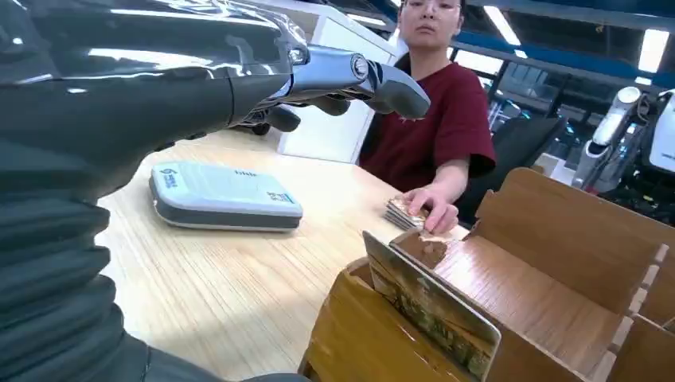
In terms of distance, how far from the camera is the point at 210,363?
15.3 cm
